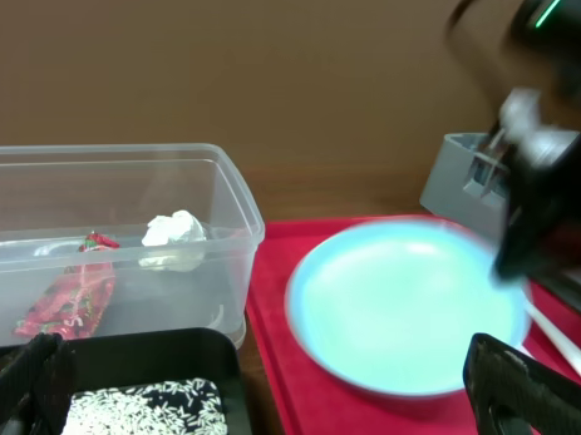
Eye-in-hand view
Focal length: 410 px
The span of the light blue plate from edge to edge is 20.9 centimeters.
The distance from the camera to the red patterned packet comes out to 25.2 centimeters.
